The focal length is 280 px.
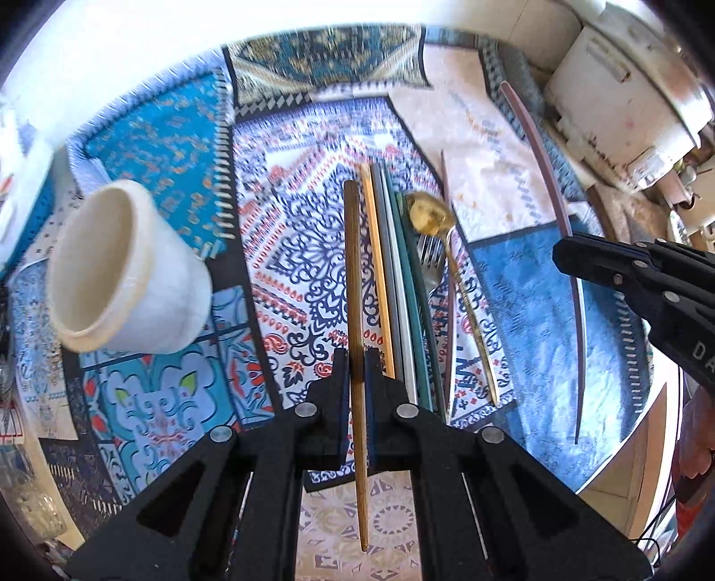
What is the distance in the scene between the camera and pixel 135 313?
0.09 m

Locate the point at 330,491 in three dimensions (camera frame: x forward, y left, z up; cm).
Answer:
(15.0, 1.9, -14.0)

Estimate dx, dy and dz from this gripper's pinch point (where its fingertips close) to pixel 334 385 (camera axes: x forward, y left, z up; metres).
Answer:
(-0.039, 0.008, 0.001)

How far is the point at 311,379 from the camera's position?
17.1cm

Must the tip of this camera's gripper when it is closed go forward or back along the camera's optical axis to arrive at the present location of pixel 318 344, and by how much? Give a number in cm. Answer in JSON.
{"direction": "forward", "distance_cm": 4.8}

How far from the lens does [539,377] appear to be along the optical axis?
0.19 meters

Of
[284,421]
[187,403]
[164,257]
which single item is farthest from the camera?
[187,403]

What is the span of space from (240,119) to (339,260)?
7.61 inches

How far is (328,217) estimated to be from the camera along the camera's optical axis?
20.4 centimetres

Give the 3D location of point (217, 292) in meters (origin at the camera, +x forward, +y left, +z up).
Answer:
(0.180, 0.101, -0.003)

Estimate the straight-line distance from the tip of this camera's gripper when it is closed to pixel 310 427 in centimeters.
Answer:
5.9

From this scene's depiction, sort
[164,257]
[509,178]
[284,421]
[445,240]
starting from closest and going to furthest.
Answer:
[284,421]
[164,257]
[445,240]
[509,178]

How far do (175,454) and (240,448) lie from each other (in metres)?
0.15

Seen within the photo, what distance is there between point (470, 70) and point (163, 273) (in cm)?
42.4

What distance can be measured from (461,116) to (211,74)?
0.30 m

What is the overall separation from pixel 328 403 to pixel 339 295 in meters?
0.11

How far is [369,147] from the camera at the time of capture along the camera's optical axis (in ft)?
0.75

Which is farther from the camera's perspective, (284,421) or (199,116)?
(199,116)

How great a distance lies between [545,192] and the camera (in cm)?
24.0

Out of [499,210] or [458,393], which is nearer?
[458,393]

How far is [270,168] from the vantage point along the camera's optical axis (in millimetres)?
213

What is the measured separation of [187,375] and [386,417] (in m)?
0.15

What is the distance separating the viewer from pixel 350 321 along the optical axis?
0.13 m

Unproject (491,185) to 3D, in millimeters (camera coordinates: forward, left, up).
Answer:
(233, -130, 101)

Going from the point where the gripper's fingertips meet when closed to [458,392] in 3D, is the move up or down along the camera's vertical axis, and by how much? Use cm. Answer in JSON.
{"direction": "down", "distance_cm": 4.0}

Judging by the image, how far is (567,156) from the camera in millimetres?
279

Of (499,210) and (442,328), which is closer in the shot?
(442,328)
